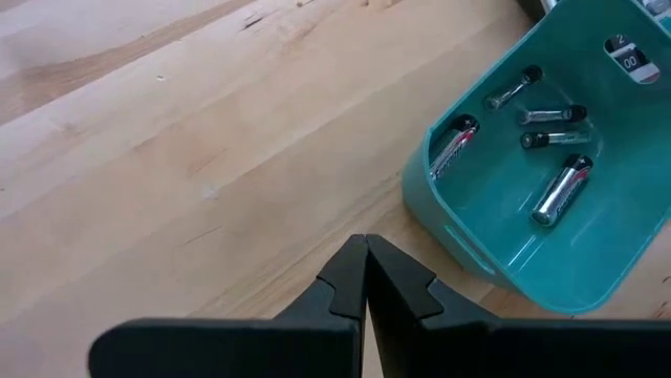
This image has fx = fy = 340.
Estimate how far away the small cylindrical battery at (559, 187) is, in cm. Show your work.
Physical size ≈ 1.6 cm
Endpoints: (551, 182), (574, 197)
Apparent size = √((574 − 551)² + (197 − 182)²) = 27 px
Distance from the camera = focal length × physical size / apparent size = 340 × 1.6 / 27 = 20.1 cm
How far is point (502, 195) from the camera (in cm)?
20.9
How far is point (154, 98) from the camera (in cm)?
19.0
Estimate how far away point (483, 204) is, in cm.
20.6
